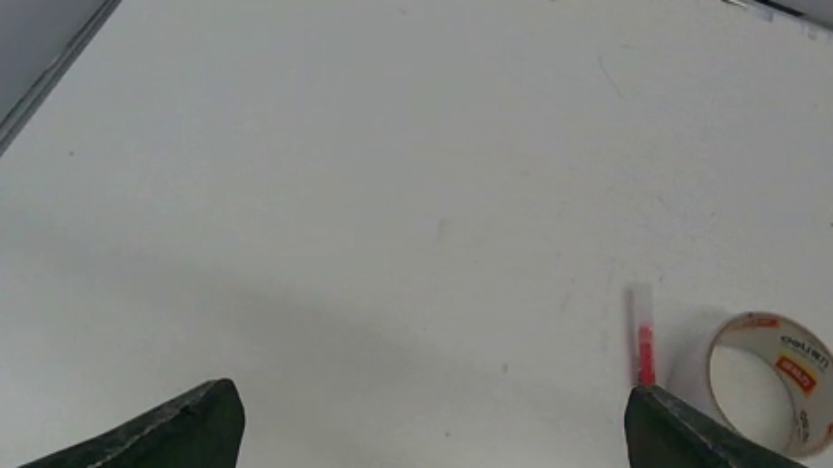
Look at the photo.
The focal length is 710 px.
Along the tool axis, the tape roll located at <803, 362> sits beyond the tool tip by 6.2 in.
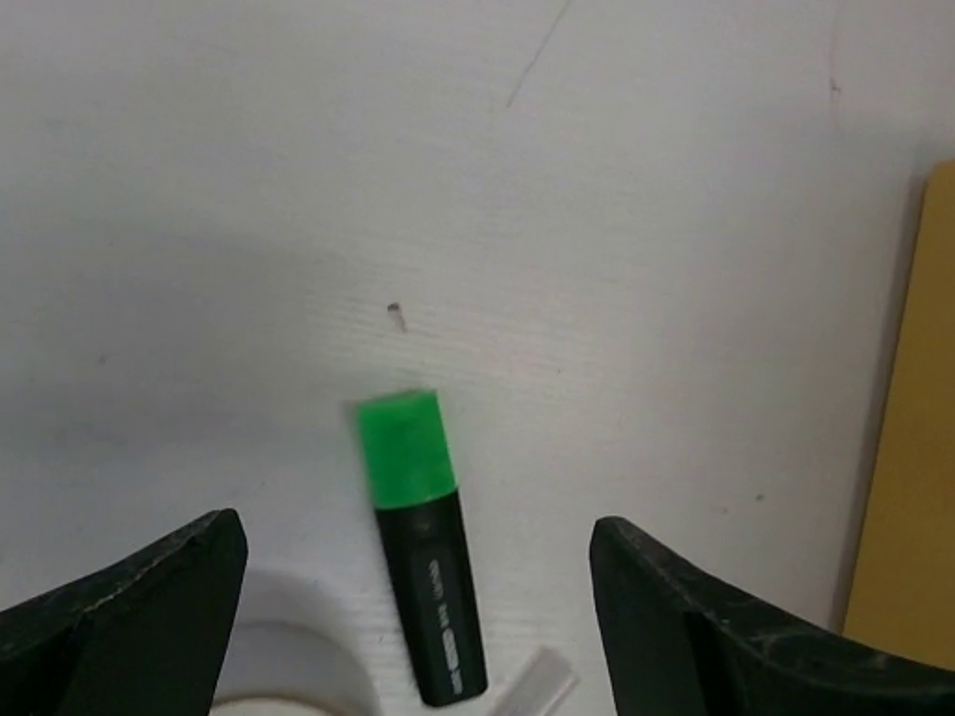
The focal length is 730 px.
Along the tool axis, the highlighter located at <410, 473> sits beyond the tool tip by 2.1 in.
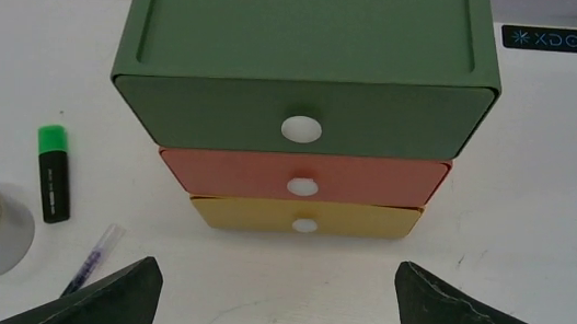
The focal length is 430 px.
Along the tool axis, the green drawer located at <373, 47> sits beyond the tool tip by 4.5 in.
